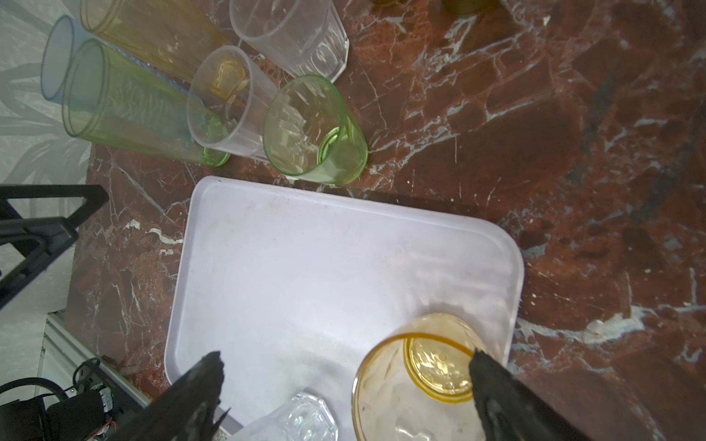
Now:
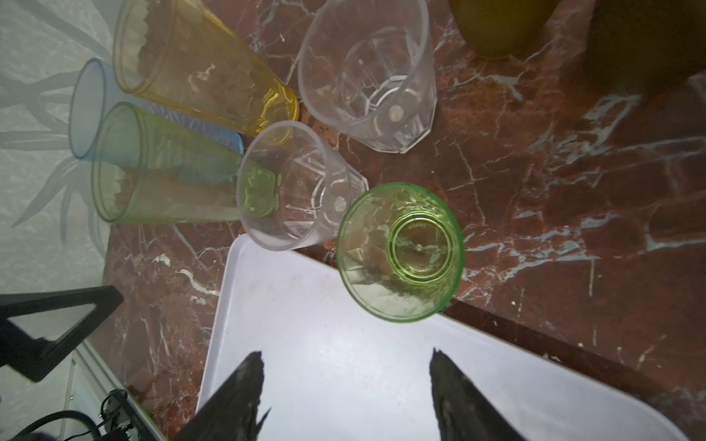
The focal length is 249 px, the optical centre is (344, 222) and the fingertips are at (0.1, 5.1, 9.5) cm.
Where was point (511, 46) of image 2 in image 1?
out of view
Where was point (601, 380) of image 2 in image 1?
[467, 215]
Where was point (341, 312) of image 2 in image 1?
[287, 225]
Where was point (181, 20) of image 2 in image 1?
out of view
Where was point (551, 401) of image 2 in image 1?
[434, 246]
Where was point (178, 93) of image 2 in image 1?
[134, 33]
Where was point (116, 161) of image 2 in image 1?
[82, 102]
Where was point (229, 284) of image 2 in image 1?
[193, 227]
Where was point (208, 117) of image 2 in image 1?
[162, 62]
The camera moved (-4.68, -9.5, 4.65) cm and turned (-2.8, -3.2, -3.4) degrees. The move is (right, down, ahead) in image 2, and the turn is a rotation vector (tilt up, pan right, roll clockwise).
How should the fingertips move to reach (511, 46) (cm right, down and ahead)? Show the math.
In image 1: out of view, so can't triangulate
Depth by eye ≈ 17.4 cm
Right of the camera ≈ 11.7 cm
Down from the camera ≈ -11.5 cm
From the fingertips = (right, down, depth) - fingertips = (11.7, -11.5, 17.4) - (0.1, 5.1, 9.5) = (11.6, -16.6, 7.9) cm
Between the fingers? no
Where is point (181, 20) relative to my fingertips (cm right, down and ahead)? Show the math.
In image 1: out of view, so can't triangulate
Depth by eye ≈ 15.9 cm
Right of the camera ≈ -10.4 cm
Down from the camera ≈ -12.1 cm
From the fingertips = (right, down, depth) - fingertips = (-10.4, -12.1, 15.9) - (0.1, 5.1, 9.5) = (-10.5, -17.2, 6.4) cm
Between the fingers? no
